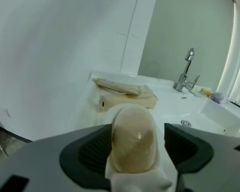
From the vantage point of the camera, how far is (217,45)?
52.4 centimetres

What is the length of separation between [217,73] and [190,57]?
119.6 cm

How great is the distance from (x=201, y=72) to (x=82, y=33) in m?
1.187

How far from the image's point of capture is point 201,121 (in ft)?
1.310

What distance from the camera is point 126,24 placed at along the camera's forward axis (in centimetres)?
31.8

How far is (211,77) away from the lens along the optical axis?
0.752 m

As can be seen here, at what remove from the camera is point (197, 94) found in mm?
427

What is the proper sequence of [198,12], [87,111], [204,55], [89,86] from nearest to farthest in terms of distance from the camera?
[87,111]
[89,86]
[198,12]
[204,55]

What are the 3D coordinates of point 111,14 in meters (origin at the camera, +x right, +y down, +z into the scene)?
(-0.058, -0.358, 0.292)

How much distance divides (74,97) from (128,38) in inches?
16.26

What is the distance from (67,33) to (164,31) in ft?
2.091

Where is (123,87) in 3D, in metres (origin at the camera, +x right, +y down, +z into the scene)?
(0.013, -0.033, 0.310)

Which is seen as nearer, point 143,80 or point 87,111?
point 87,111

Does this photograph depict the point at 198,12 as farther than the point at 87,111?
Yes

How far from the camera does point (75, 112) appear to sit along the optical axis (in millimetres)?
198

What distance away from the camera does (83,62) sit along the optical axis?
0.389 metres

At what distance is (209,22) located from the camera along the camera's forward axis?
0.388 meters

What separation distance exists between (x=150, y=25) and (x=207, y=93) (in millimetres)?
715

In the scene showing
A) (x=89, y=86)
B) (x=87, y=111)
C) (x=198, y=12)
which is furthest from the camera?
(x=198, y=12)

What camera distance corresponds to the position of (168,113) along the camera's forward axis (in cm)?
42.9

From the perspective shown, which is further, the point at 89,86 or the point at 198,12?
the point at 198,12

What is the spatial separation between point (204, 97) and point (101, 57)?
2.366ft

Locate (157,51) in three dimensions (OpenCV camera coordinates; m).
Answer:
(0.277, -0.341, 0.565)
